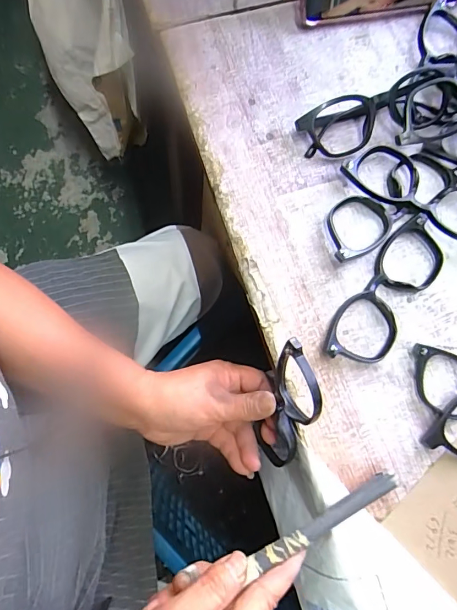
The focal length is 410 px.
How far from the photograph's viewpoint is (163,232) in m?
0.57

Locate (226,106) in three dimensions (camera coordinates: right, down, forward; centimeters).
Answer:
(-0.2, -17.7, 36.1)

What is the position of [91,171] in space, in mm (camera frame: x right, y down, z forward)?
(-379, -370, 1108)

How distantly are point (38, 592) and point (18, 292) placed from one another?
0.22 metres

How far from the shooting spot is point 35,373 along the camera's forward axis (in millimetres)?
302

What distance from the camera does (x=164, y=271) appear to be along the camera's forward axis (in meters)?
0.50

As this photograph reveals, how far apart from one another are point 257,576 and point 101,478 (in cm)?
15.9

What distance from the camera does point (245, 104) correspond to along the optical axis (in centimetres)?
36.4

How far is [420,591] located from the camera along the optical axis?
301 millimetres

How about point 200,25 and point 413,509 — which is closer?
point 413,509

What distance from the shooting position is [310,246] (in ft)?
1.13

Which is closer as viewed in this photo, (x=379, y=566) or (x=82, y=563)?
(x=379, y=566)

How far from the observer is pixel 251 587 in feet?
0.88

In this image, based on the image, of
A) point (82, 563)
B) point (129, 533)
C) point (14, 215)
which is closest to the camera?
point (82, 563)

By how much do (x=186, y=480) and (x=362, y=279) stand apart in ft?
2.21

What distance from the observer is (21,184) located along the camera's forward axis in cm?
107.0

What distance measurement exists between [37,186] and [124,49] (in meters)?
0.73

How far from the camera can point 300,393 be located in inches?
12.66

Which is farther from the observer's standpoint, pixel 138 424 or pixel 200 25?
pixel 200 25

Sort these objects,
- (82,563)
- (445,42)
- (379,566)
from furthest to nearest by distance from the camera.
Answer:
(445,42) → (82,563) → (379,566)

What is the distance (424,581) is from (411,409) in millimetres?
113

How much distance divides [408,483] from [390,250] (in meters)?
0.18

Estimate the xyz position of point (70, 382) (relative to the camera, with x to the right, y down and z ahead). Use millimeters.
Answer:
(-119, 58, 310)
